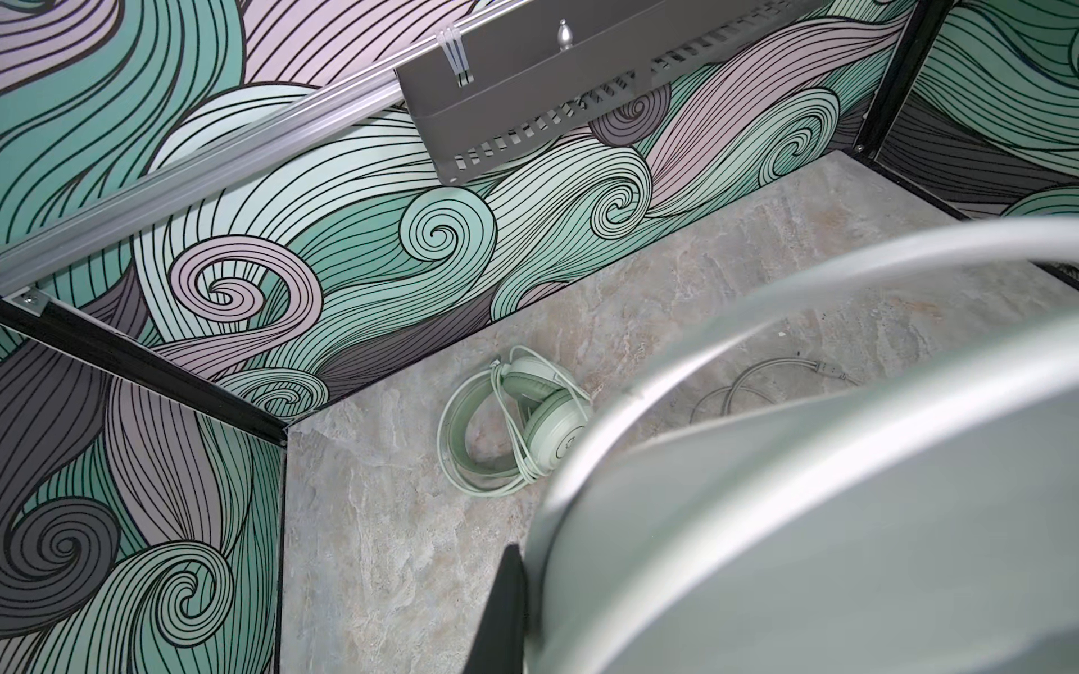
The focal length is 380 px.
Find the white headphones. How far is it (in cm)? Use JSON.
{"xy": [552, 401], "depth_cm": 47.7}
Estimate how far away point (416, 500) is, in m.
0.563
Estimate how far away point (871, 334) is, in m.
0.509
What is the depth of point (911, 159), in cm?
65.4
